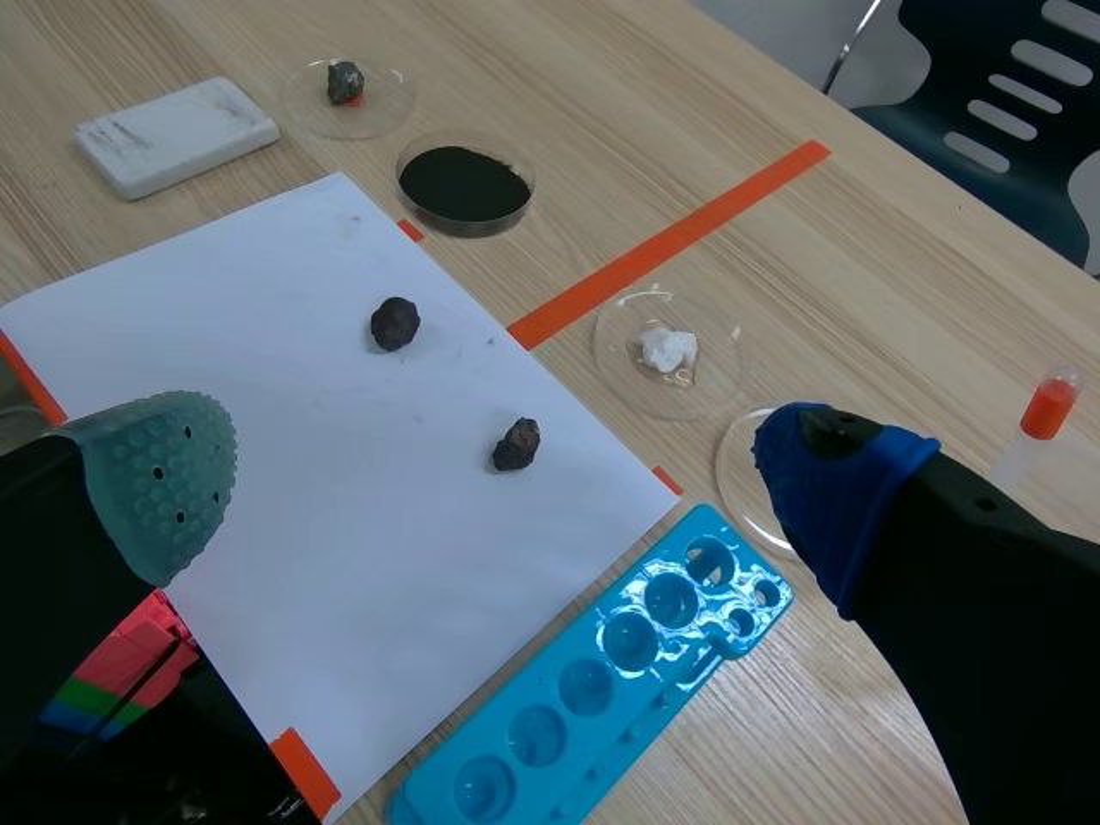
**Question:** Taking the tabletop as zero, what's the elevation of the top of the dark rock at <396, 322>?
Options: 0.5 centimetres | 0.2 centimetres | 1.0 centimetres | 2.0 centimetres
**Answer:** 2.0 centimetres

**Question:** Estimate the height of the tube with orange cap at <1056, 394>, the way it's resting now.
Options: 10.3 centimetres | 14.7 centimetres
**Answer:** 14.7 centimetres

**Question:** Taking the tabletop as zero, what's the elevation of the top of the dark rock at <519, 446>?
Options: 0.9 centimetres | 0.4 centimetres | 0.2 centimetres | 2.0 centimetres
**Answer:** 2.0 centimetres

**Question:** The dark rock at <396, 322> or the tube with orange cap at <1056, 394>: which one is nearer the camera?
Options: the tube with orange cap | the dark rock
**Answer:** the tube with orange cap

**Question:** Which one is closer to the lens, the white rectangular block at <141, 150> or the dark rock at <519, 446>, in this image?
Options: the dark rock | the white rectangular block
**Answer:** the dark rock

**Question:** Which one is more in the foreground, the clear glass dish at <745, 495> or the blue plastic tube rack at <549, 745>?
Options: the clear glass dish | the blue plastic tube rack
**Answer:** the blue plastic tube rack

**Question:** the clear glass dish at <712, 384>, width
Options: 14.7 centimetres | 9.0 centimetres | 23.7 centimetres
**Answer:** 9.0 centimetres

